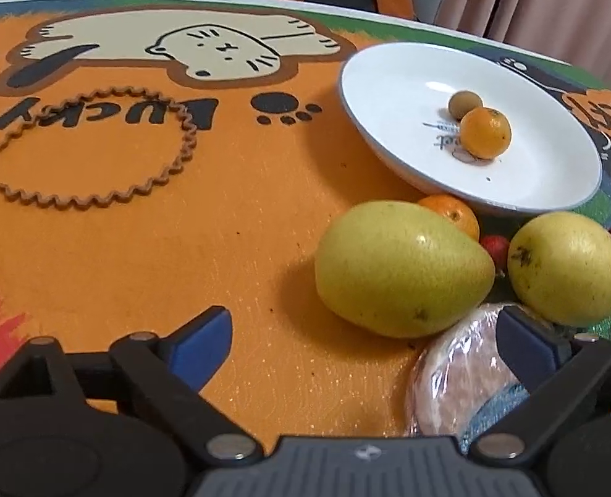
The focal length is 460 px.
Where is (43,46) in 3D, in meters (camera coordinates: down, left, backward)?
(-0.184, 0.261, -0.360)

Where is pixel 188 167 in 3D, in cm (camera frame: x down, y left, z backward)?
(-4.9, 7.4, -28.1)

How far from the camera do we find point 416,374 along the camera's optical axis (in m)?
0.196

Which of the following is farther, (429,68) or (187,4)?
(187,4)

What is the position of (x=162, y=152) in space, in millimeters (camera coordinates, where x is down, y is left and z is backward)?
(-60, 94, -286)

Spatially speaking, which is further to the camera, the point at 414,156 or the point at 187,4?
the point at 187,4

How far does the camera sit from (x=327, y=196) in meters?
0.281

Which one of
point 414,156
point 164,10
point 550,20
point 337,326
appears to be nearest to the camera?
point 337,326

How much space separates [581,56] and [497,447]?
2.100 meters

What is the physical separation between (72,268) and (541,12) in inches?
71.89

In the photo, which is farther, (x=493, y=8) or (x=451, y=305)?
(x=493, y=8)

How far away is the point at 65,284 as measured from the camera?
0.214 metres

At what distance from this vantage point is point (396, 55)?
0.351 meters

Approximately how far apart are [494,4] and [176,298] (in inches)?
68.39

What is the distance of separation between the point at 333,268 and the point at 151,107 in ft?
0.676

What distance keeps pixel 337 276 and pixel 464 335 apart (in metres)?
0.065

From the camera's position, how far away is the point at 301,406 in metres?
0.195

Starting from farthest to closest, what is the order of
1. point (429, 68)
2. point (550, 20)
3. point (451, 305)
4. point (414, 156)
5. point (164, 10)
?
point (550, 20) → point (164, 10) → point (429, 68) → point (414, 156) → point (451, 305)

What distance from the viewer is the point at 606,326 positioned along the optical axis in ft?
0.783

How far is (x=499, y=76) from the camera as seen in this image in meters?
0.361

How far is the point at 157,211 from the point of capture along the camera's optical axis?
0.833 ft

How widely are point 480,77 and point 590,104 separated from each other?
20.6 centimetres

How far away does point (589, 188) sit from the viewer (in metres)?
0.267
